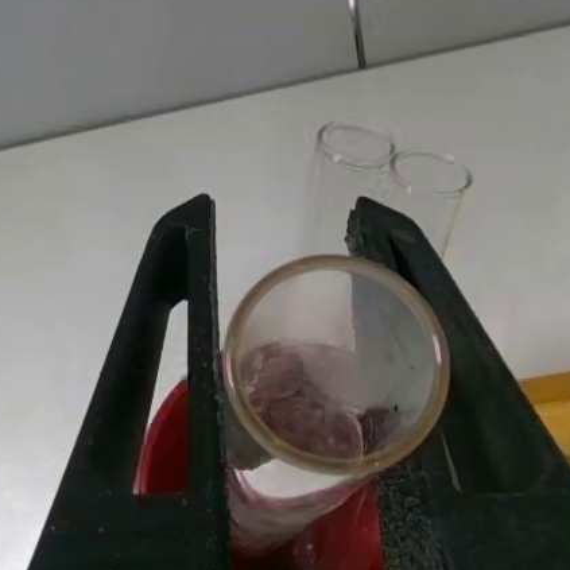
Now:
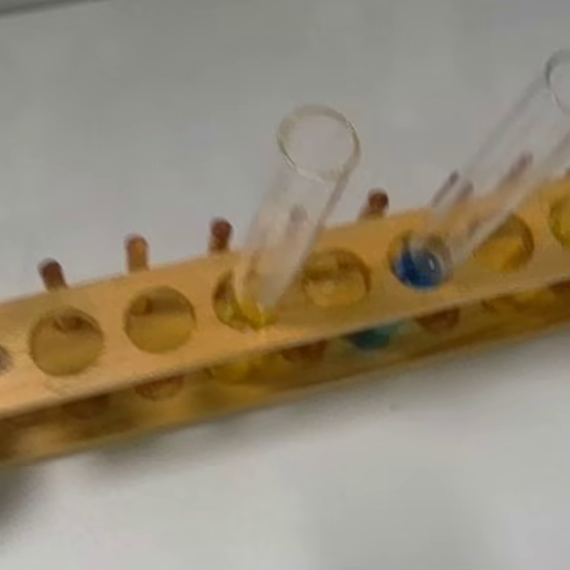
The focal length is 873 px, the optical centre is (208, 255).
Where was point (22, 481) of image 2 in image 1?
out of view
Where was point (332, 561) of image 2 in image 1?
out of view
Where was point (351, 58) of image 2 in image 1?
out of view
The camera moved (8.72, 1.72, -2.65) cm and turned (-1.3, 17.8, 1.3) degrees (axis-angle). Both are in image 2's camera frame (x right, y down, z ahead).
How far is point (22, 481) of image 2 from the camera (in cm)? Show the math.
Same point in image 1: out of view, so can't triangulate
Depth ≈ 33.9 cm
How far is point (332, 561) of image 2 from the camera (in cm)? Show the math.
Same point in image 1: out of view, so can't triangulate
Depth ≈ 33.3 cm
